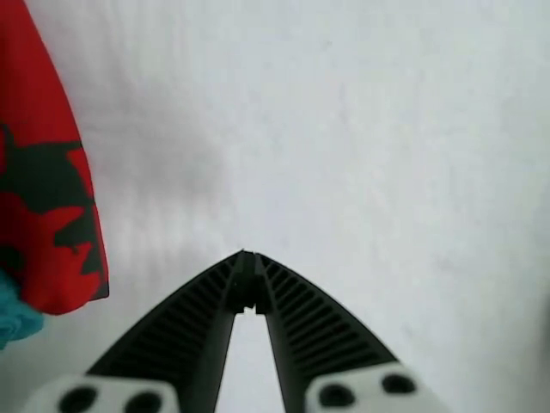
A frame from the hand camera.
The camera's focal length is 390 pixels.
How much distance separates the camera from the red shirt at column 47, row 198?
about 119 millimeters

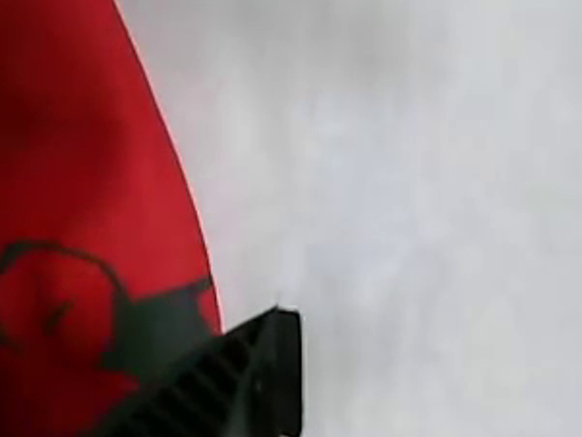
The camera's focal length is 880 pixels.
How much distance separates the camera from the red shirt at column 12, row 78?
about 158 millimeters

